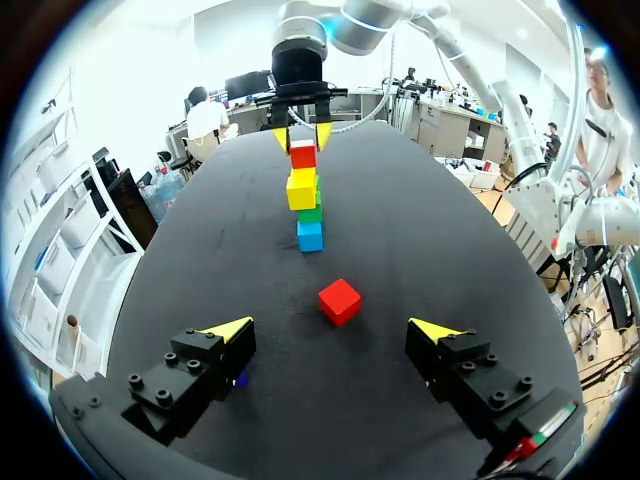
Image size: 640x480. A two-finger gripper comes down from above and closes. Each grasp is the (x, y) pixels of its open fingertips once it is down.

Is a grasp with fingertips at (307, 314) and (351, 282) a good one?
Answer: Yes

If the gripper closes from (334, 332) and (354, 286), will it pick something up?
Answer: Yes

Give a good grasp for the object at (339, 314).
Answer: [[309, 326], [367, 289]]

